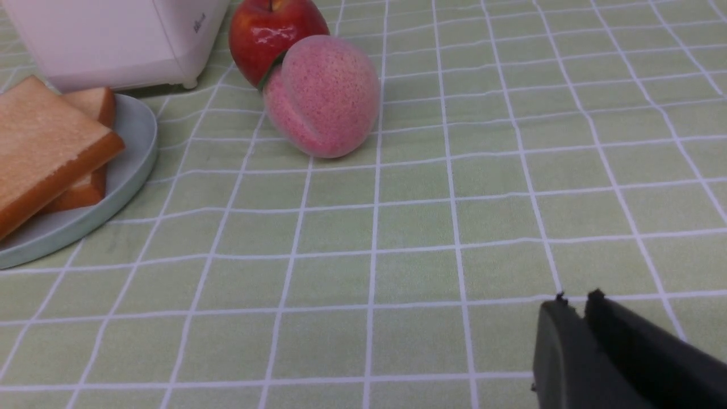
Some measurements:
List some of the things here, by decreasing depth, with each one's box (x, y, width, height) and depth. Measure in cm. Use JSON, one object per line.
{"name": "white toaster", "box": [2, 0, 228, 93], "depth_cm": 41.0}
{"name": "brown bread slice", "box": [39, 87, 77, 127], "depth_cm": 40.8}
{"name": "red apple", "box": [228, 0, 102, 89], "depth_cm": 39.1}
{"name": "brown bread slice", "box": [0, 76, 125, 164], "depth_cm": 35.8}
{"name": "pink peach", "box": [263, 35, 118, 123], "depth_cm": 32.6}
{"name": "gray plate", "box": [0, 94, 157, 175], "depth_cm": 32.4}

